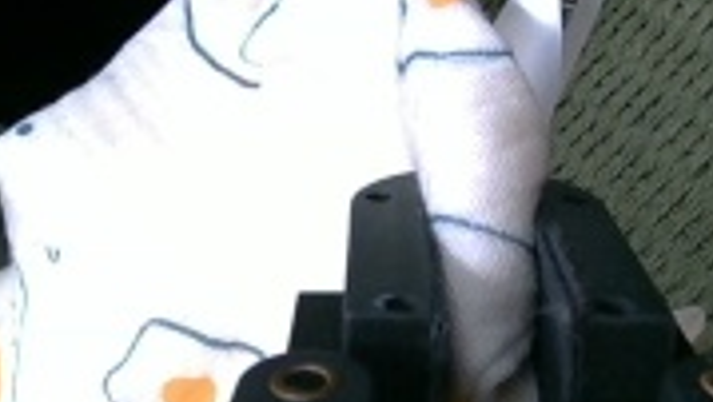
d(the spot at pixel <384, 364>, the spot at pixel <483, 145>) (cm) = 3.3
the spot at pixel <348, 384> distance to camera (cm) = 7.1
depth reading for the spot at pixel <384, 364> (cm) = 7.8
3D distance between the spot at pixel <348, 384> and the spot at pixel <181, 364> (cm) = 7.3
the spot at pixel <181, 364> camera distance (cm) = 13.8
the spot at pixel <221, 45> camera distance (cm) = 16.1
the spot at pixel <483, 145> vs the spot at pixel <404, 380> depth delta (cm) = 2.2
